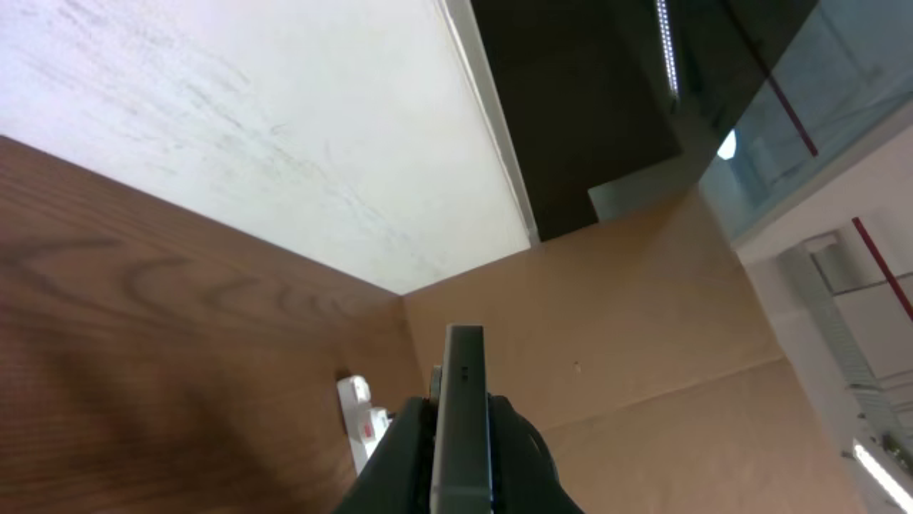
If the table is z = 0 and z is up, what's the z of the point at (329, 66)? 25.0 centimeters
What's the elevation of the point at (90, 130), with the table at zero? 4.7 centimeters
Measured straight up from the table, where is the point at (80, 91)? 8.0 centimeters
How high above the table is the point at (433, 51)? 33.6 centimeters
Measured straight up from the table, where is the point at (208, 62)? 17.3 centimeters
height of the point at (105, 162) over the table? 1.6 centimeters
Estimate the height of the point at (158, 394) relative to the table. 0.0 centimeters
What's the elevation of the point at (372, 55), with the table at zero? 28.7 centimeters
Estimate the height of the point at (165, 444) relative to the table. 0.0 centimeters
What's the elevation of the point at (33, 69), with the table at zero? 7.7 centimeters
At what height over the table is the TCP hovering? 33.1 centimeters
